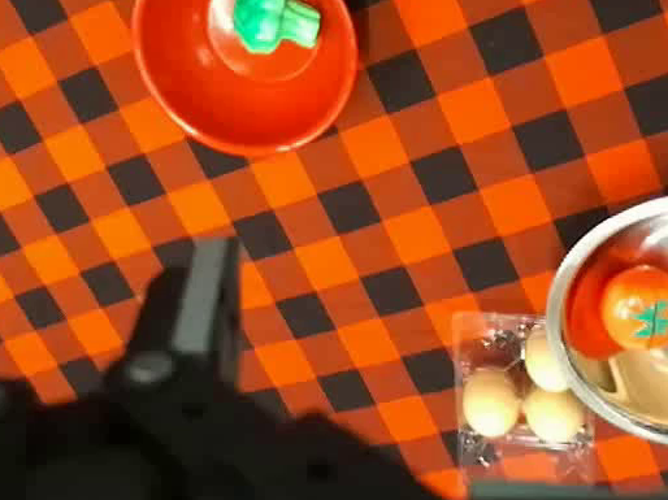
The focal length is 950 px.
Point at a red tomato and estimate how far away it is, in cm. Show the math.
Position in the image: (637, 298)
Opposite edges: (642, 265), (642, 348)
Size in the image = 348 - 265 = 83 px
True size ≈ 5.7 cm
Distance = focal length × true size / size in the image = 950 × 5.7 / 83 = 65.2 cm
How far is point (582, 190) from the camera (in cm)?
69.3
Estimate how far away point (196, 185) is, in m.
0.779
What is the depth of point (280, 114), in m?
0.699
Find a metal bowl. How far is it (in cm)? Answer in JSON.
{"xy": [666, 392], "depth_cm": 68.7}
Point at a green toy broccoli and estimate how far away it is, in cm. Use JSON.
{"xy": [273, 18], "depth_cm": 62.4}
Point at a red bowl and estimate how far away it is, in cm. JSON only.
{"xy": [256, 103], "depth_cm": 71.0}
